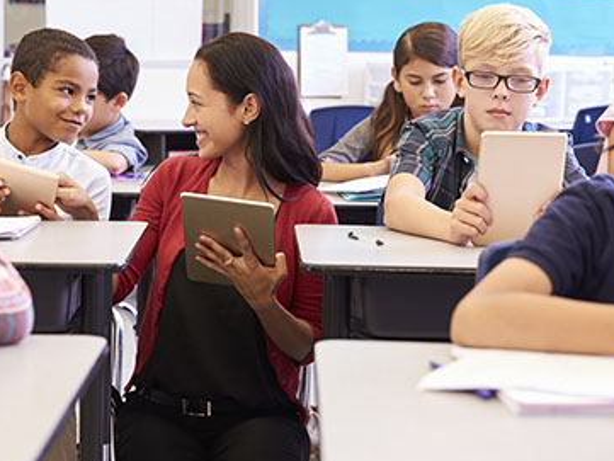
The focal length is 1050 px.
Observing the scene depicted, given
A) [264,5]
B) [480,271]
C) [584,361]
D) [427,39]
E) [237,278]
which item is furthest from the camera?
[264,5]

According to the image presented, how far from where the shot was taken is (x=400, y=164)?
2.22m

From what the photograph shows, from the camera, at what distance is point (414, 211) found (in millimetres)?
2103

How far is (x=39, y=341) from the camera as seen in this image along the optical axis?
120 centimetres

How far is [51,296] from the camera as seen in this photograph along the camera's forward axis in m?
1.81

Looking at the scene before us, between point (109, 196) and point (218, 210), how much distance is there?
922mm

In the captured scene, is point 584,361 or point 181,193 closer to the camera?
point 584,361

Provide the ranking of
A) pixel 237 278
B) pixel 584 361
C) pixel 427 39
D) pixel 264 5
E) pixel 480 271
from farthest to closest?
pixel 264 5 > pixel 427 39 > pixel 237 278 > pixel 480 271 > pixel 584 361

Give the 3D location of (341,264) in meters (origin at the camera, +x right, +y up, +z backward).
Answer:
(0.06, -0.06, -1.76)

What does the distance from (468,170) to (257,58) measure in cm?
50

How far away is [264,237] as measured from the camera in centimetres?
183

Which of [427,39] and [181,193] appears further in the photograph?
[427,39]

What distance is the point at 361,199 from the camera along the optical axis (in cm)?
293

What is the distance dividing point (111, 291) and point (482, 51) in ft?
2.96

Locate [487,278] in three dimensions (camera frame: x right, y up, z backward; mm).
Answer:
(205, -54, -1212)

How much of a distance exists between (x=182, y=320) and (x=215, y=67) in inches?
21.0

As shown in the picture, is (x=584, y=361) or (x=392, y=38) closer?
(x=584, y=361)

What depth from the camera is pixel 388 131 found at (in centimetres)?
352

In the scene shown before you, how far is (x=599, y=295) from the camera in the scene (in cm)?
127

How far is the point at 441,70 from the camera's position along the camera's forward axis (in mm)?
3374

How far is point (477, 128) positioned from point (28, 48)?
1.25 m

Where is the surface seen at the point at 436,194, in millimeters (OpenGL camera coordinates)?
(272, 76, -2242)

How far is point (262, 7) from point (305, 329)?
337 cm
